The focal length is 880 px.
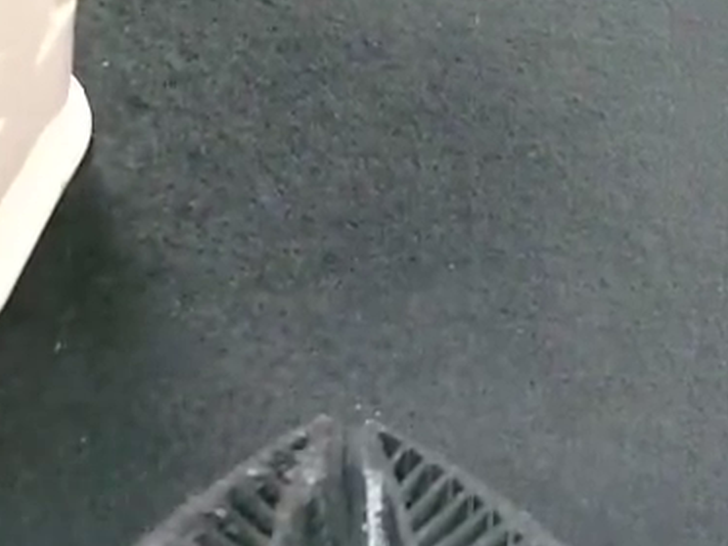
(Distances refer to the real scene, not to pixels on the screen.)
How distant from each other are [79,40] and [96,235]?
5.6 cm

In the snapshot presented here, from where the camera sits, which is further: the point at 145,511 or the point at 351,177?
the point at 351,177

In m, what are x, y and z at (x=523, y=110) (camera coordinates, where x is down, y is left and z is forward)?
(-0.050, -0.049, 0.272)

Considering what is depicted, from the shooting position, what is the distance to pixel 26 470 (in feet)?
0.633

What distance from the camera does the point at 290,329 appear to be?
0.221 m

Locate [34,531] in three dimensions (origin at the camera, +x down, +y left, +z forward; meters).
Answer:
(0.054, 0.068, 0.188)

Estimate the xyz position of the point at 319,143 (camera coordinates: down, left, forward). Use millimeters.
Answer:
(-35, 12, 247)

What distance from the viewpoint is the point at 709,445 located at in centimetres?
23.8

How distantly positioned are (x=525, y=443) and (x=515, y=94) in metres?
0.111

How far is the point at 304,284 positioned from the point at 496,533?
0.421 ft

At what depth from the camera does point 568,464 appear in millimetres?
224

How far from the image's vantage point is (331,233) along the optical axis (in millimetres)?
236

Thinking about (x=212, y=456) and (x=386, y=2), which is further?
(x=386, y=2)

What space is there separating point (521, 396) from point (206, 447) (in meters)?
0.082

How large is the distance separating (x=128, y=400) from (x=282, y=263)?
2.02 inches

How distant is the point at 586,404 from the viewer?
233 millimetres

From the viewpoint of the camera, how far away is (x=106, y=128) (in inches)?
9.17

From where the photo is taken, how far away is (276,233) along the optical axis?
232 millimetres

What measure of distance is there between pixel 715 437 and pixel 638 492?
32 millimetres

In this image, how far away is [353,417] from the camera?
0.703 ft
